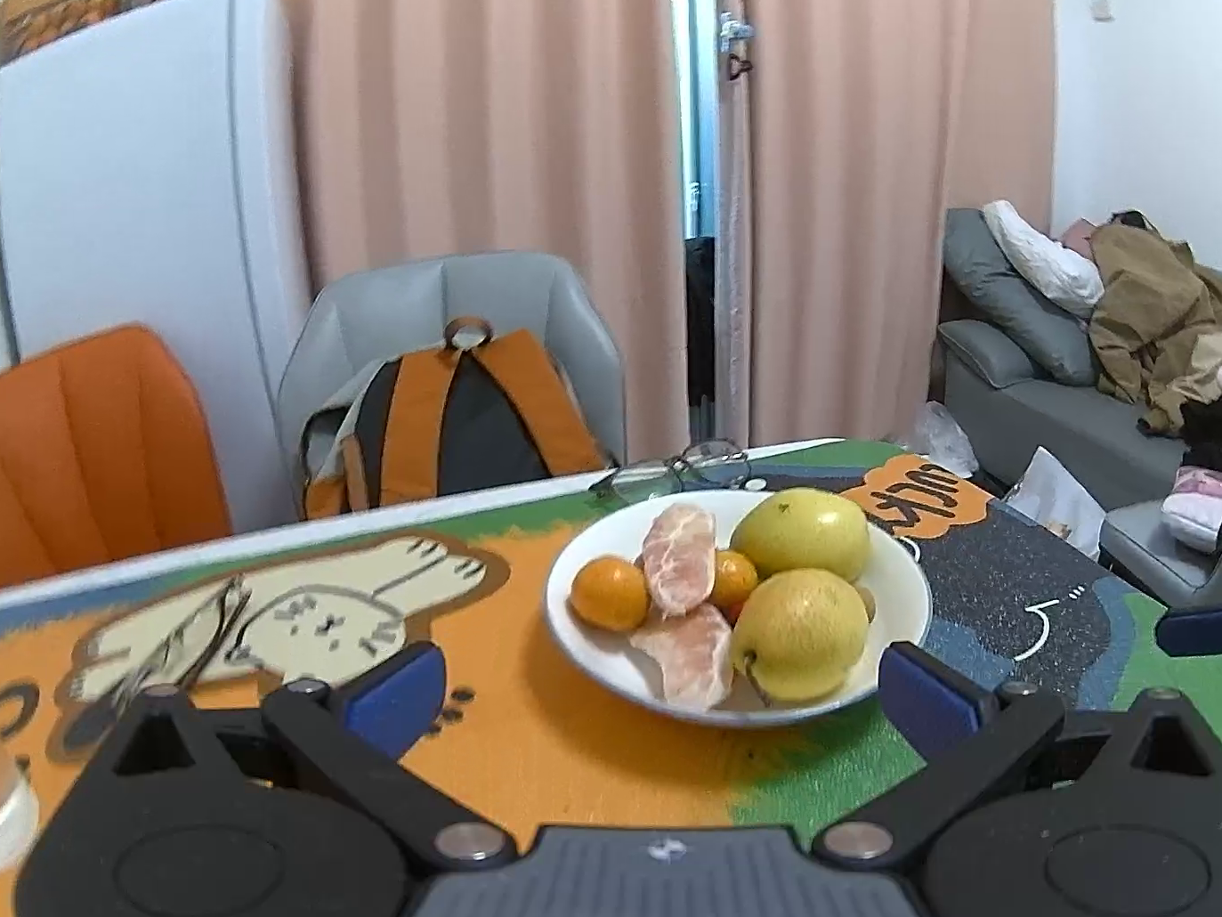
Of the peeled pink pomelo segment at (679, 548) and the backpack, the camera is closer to the peeled pink pomelo segment.
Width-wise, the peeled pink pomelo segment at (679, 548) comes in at 4 centimetres.
